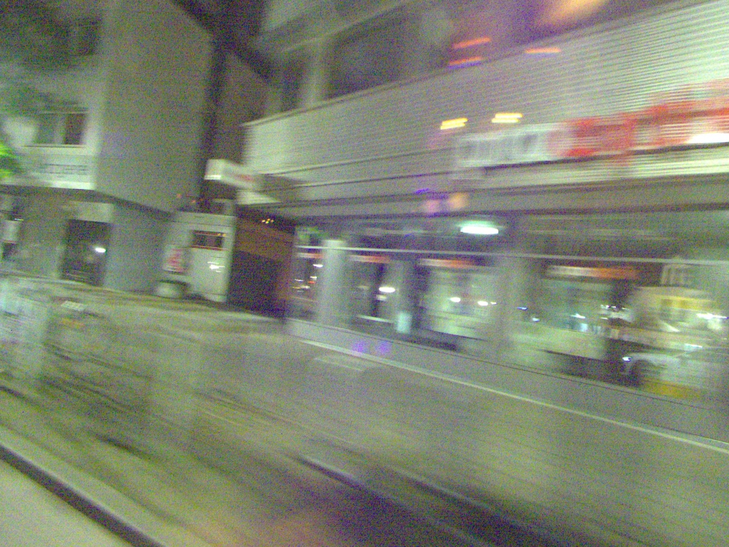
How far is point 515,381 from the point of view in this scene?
7.25 metres

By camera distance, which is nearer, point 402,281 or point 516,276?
point 516,276

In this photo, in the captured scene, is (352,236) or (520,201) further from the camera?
(352,236)

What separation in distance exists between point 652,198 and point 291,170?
8.34m

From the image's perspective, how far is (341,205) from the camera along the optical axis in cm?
890

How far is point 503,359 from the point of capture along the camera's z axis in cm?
746

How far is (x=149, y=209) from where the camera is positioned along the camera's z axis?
1830cm

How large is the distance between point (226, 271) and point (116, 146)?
18.3ft

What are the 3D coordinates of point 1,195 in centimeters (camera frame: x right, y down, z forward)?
(-1468, -303, 1919)

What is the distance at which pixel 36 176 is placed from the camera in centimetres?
1696

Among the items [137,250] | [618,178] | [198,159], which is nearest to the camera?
[618,178]

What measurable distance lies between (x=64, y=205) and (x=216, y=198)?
5.85 m

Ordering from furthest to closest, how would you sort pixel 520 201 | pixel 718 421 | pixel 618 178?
pixel 520 201 → pixel 718 421 → pixel 618 178

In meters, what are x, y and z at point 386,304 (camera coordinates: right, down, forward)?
(0.50, 0.67, 10.12)

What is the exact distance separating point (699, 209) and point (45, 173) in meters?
19.3

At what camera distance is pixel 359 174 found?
8292 mm

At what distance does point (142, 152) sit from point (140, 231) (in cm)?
286

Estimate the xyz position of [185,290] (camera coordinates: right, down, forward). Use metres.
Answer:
(-6.65, 0.61, 17.17)

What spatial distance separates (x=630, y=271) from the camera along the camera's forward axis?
179cm

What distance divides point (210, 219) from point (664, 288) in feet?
52.8

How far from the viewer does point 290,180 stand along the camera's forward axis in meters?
9.67

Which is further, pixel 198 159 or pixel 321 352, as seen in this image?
pixel 198 159

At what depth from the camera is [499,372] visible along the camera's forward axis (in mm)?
7464
